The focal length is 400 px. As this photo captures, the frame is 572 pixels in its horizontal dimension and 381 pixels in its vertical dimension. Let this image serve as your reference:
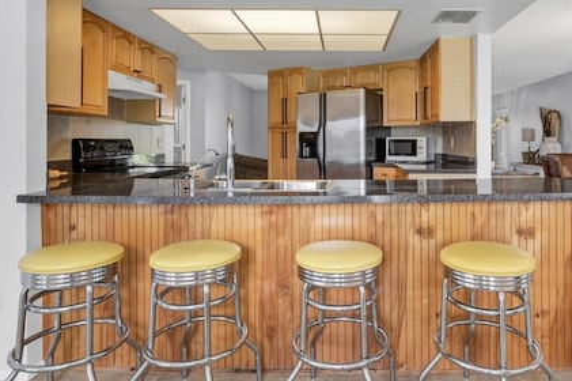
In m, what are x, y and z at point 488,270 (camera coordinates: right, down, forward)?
(0.76, 0.30, 1.42)

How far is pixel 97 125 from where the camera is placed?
3.72m

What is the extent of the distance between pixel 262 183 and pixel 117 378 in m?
1.26

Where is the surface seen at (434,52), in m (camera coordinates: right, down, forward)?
(1.41, -1.31, 3.51)

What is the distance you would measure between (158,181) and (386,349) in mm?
1599

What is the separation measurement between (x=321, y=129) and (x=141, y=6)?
94.3 inches

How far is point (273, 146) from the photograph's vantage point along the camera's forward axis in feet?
17.4

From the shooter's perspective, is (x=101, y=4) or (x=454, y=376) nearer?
(x=454, y=376)

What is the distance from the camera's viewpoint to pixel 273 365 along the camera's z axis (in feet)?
6.73

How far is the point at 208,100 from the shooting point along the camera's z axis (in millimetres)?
5695

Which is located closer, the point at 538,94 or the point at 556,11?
the point at 556,11

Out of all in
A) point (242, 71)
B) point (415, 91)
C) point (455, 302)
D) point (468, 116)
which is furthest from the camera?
point (242, 71)

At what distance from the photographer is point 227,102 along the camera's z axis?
6.58 metres

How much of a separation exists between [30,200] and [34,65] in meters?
0.66

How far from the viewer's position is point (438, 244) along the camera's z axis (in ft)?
6.17

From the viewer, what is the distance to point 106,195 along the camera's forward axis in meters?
1.93

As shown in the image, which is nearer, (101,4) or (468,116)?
(101,4)

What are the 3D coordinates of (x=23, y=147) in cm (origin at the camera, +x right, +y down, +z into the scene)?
(-122, -21, 207)

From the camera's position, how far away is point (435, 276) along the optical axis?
1901 millimetres

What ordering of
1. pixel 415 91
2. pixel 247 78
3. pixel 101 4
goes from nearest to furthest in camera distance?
pixel 101 4, pixel 415 91, pixel 247 78

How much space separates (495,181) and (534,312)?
0.72 m

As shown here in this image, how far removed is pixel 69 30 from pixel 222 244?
1.58 metres

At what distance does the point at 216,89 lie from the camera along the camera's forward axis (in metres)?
5.94
